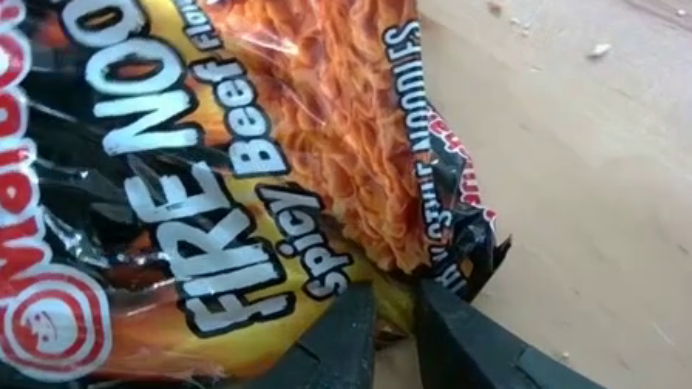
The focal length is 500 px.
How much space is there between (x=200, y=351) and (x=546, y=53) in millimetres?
99

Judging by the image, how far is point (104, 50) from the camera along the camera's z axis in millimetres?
91

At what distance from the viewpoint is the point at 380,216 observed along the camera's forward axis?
93 mm

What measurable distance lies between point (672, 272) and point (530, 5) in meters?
0.07

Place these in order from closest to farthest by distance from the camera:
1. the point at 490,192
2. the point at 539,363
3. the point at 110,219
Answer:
the point at 539,363, the point at 110,219, the point at 490,192

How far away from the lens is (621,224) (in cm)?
9.9

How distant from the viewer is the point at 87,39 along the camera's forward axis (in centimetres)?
9.0

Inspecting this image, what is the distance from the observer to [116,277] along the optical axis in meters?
0.09

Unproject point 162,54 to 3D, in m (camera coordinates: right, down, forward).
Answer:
(-0.033, -0.025, 0.093)

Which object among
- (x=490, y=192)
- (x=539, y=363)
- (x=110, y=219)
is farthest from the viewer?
(x=490, y=192)

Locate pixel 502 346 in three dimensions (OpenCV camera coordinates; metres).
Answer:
(0.023, 0.023, 0.072)

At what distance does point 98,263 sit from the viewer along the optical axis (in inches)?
3.34

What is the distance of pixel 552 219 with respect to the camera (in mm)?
102

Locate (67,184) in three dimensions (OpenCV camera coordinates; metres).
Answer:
(-0.048, -0.002, 0.086)

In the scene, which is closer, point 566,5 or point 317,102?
point 317,102

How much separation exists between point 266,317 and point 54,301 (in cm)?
3.5

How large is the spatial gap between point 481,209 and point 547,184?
0.064 ft

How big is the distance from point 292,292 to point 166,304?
0.073ft

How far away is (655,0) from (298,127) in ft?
0.29

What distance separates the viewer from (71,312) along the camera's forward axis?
3.26 inches

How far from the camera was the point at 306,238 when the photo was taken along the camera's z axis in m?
0.09

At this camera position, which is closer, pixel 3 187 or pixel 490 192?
pixel 3 187
